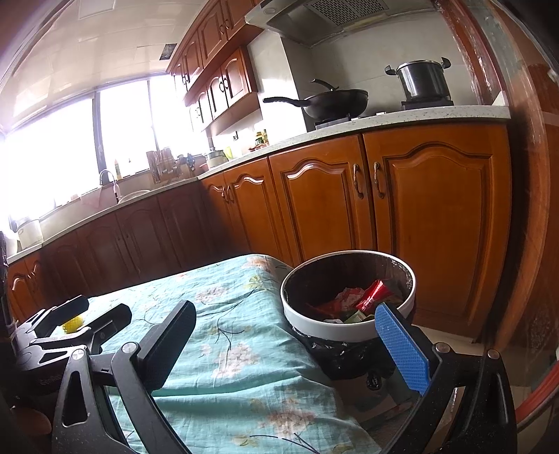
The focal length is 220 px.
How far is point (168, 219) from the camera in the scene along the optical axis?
145.2 centimetres

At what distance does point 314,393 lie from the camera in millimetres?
176

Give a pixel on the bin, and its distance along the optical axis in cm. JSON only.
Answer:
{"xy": [346, 328], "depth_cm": 21.4}

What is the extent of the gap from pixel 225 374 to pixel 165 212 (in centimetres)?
151.3

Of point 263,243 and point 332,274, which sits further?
point 263,243

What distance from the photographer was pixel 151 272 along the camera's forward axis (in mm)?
1404

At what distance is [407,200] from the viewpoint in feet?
1.79

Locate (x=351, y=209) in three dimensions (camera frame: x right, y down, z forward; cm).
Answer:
(23.1, -10.2, 70.1)

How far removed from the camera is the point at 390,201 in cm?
59.0

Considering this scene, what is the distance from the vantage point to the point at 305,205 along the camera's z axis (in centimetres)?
85.3

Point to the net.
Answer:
(72, 324)

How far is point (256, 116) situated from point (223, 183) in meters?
0.77

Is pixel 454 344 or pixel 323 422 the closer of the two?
pixel 323 422

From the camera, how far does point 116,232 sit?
1211mm

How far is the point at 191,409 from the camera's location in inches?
6.43

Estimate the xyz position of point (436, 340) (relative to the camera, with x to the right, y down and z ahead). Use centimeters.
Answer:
(54.9, 36.0, 56.5)

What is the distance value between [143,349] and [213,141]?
253.2 cm

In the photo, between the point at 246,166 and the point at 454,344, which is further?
the point at 246,166

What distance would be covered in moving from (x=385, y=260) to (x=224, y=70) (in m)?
1.71
